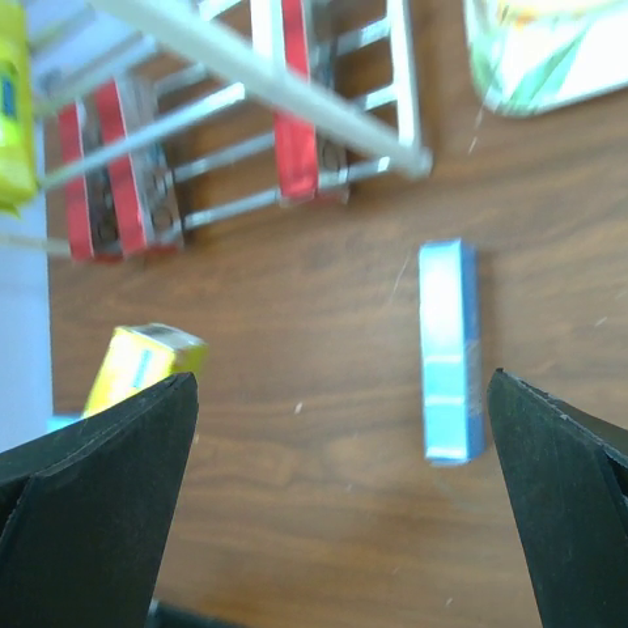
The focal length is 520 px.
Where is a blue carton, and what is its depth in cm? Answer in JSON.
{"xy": [449, 319], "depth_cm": 37.5}
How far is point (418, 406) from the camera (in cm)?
42.9
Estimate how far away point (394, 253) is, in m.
0.44
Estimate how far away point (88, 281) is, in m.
0.70
